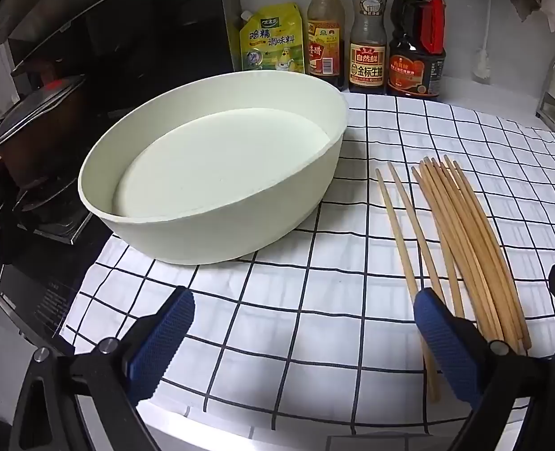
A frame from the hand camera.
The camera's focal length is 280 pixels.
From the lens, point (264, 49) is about 45.3 cm away.
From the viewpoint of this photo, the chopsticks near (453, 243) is 21.0 cm away.
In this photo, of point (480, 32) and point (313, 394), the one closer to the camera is point (313, 394).
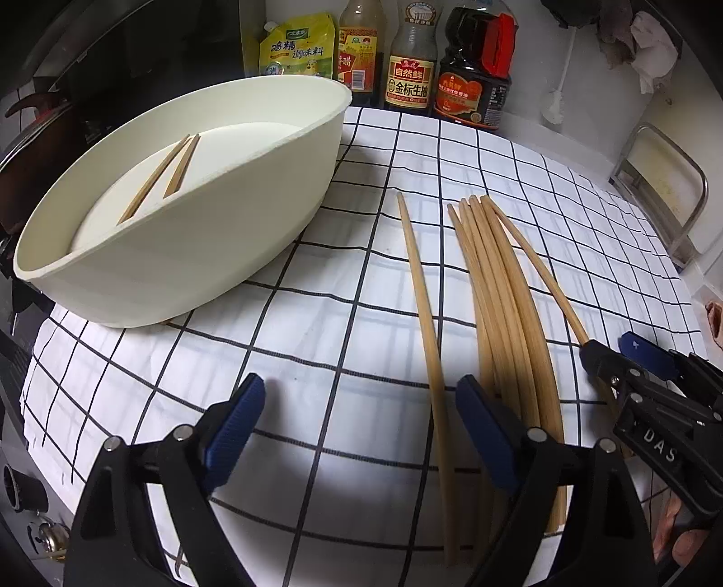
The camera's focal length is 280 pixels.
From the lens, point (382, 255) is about 17.2 cm away.
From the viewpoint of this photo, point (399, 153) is 25.4 cm away.
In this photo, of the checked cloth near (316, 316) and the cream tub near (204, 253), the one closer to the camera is the cream tub.
